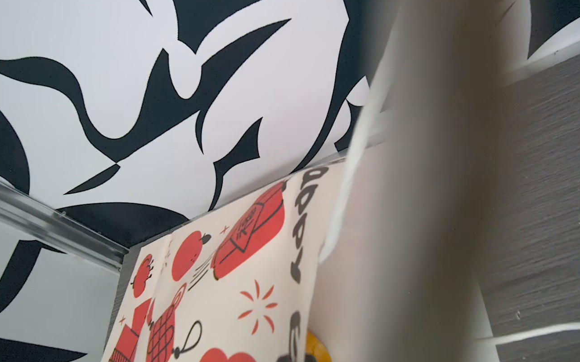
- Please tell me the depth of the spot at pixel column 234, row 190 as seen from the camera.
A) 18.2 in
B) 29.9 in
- A
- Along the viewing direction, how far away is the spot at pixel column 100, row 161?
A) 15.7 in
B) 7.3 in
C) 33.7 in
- A
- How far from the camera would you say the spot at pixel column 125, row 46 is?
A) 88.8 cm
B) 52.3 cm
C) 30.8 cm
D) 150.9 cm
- C
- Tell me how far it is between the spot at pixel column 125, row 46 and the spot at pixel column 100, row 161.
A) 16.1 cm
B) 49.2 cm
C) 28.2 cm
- A
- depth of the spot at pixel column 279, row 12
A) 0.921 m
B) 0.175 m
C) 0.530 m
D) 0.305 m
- D
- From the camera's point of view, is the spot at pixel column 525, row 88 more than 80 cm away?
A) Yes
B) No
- B
